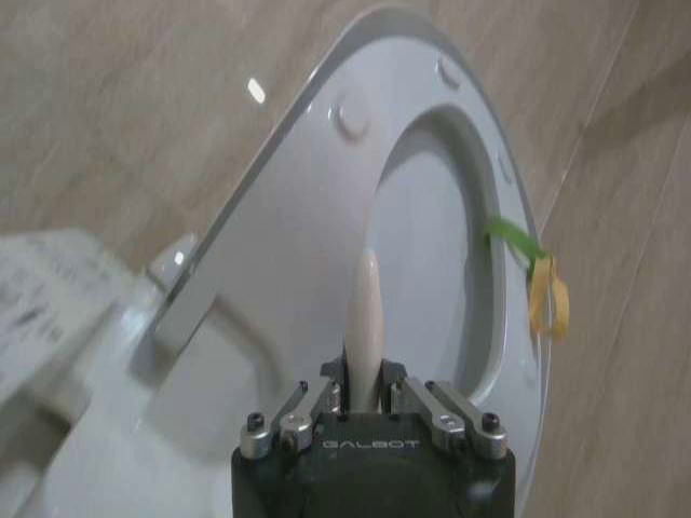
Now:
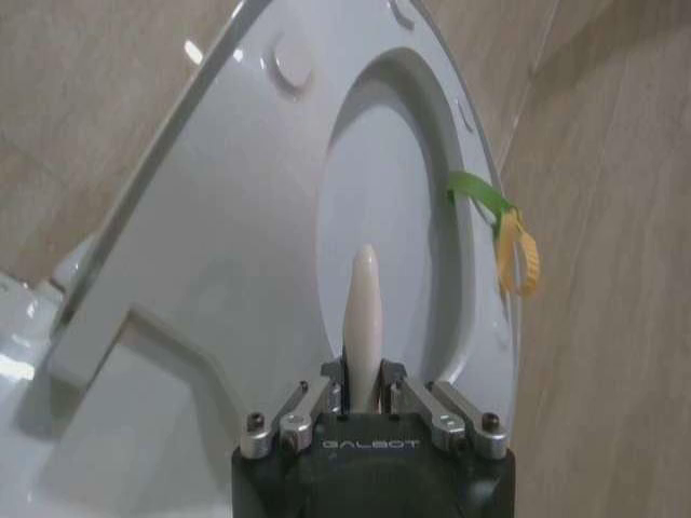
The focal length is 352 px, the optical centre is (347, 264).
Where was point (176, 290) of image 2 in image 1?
[251, 286]
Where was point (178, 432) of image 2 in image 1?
[241, 402]
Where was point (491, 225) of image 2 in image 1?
[525, 269]
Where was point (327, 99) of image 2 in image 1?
[379, 146]
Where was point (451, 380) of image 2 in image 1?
[477, 401]
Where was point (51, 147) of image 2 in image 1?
[149, 167]
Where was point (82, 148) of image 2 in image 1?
[172, 170]
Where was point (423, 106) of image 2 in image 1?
[465, 156]
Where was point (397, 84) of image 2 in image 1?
[442, 135]
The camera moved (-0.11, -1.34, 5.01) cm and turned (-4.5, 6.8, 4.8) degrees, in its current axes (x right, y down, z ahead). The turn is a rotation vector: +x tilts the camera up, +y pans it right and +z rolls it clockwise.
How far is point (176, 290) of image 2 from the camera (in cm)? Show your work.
In image 1: (251, 286)
Lens distortion: small
With the camera's turn undone = (251, 286) rotated by (4.5, -6.8, -4.8) degrees = (206, 269)
Shift in x = 206 - 176 = 30 px
Pixels from centre = 206 - 347 = -141 px
Depth = (focal length · move right - pixels from centre · move ahead) / shift = (352 · (-0.11) - (-141) · 5.01) / 30 = (-38.72 - (-706.41)) / 30 = 667.69 / 30 = 22.3 cm
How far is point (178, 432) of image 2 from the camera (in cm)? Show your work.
In image 1: (241, 402)
Lens distortion: small, but non-square pixels can throw off triangulation
Depth ≈ 24.0 cm
